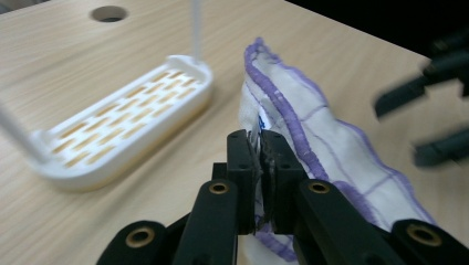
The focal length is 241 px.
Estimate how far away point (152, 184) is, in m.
0.186
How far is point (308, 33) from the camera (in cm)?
36.9
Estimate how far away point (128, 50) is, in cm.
28.9
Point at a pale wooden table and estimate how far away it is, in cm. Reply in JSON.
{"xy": [71, 56], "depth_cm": 26.9}
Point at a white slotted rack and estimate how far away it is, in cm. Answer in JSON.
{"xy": [126, 117], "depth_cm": 21.0}
